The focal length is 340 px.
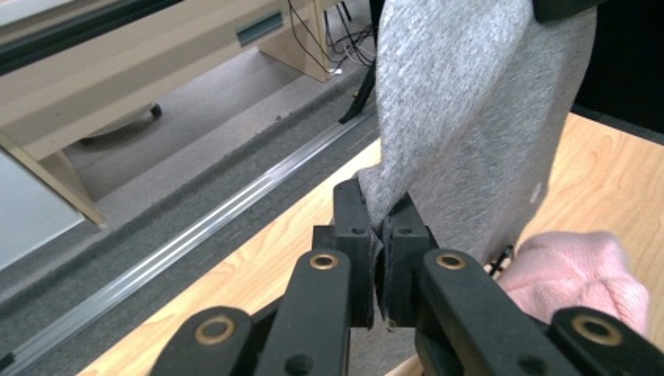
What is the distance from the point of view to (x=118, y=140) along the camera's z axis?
155.8 cm

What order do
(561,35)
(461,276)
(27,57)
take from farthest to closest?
(27,57) > (561,35) > (461,276)

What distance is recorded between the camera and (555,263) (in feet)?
0.568

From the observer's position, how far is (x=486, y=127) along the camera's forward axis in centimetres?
14.0

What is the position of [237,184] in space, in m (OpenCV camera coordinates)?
(-0.364, -0.015, 1.298)

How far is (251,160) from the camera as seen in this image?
4.501ft

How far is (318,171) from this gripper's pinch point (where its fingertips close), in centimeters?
119.6

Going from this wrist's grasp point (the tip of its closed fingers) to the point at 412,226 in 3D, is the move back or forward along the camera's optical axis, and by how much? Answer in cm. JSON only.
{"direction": "back", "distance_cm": 2.9}

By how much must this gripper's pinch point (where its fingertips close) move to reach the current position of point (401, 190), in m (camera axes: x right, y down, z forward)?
(0.010, -0.007, -0.018)

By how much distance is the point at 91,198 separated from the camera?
134.2cm

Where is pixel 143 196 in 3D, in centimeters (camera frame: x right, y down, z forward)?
(-73.5, 3.3, 131.2)

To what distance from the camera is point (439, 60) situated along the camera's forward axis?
0.286 feet

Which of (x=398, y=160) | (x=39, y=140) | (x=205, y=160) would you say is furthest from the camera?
(x=205, y=160)

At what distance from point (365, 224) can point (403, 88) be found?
3.6cm

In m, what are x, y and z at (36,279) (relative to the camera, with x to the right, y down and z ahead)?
(-0.994, 0.307, 1.133)

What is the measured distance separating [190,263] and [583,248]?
1135 mm

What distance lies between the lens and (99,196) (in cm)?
134.1

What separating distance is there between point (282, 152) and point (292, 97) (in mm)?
367

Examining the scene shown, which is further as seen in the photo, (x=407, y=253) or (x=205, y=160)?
(x=205, y=160)

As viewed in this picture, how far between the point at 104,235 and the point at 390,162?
1.414 metres

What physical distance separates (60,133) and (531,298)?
129.5cm

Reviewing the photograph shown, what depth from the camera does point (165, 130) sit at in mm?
1563

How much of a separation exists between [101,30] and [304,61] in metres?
1.080

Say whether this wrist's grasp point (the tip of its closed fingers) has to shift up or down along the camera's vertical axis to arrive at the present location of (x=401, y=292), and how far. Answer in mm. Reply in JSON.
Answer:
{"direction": "down", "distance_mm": 18}

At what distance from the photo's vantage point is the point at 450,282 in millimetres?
65

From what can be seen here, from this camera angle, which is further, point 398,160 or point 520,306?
point 520,306

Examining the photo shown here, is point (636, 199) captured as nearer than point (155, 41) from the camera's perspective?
Yes
